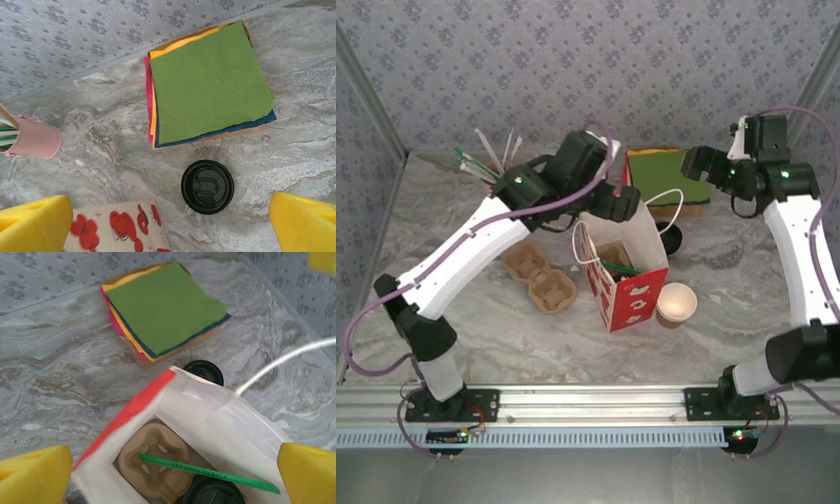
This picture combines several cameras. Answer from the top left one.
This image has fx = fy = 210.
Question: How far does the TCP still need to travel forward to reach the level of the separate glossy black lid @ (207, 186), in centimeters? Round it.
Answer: 21

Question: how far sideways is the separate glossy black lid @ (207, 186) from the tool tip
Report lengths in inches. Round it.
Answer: 3 right

